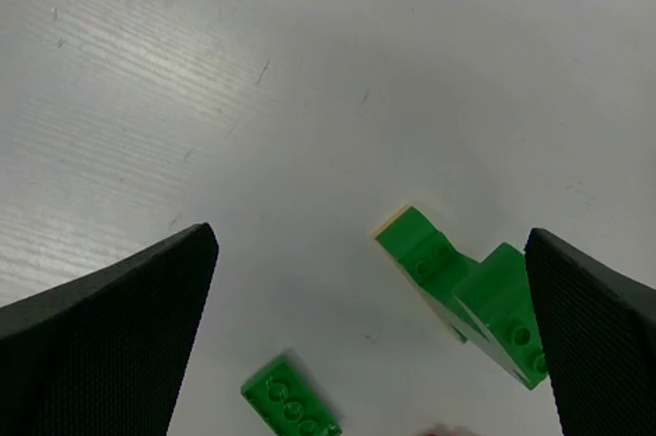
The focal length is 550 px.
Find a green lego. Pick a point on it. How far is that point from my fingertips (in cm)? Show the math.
Where the fingertips would meet: at (367, 235), depth ≈ 14.9 cm
Green lego: at (277, 393), depth ≈ 33.3 cm
Forward = object depth − fingertip depth = 33.3 − 14.9 = 18.4 cm
Right of the fingertips ≈ -6.3 cm
Down from the fingertips ≈ 11.9 cm
Straight-line distance = √(forward² + right² + down²) = √(18.4² + (-6.3)² + 11.9²) = 22.8 cm
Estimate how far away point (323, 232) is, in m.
0.342
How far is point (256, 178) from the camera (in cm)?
32.9
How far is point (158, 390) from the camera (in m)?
0.115
